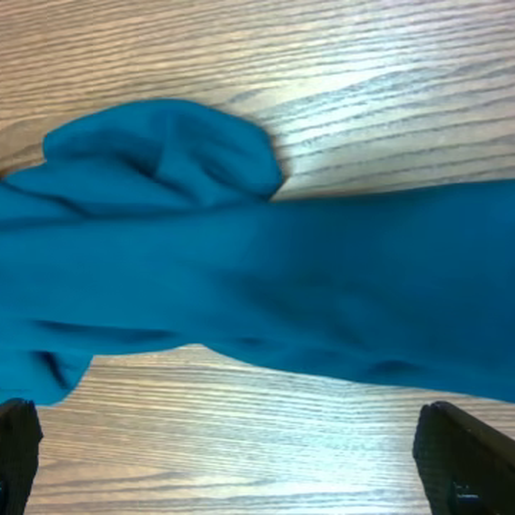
Query: After going 7cm forward, am I still short of the blue cloth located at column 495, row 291? Answer yes or no.
Result: yes
Query: Relative to where the hand is now, is the blue cloth left or right? Reply in plain English.
Result: From what I can see, right.
